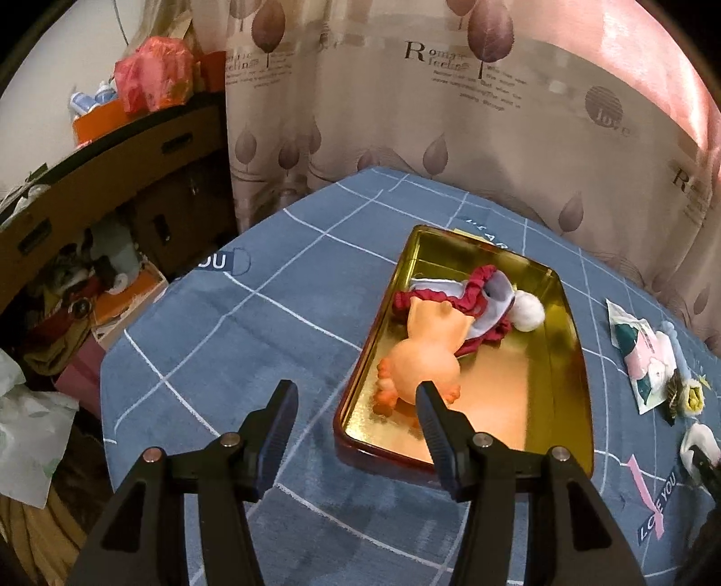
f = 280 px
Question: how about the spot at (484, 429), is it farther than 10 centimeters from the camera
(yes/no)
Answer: yes

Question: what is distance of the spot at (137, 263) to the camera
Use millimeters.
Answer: 686 millimeters

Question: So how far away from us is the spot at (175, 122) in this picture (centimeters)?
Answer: 44.9 centimeters

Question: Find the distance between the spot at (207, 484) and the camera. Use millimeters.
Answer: 54 millimeters

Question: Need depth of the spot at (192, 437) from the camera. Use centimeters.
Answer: 15.9 centimeters

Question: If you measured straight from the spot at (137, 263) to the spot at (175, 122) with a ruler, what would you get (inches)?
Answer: 18.6 inches

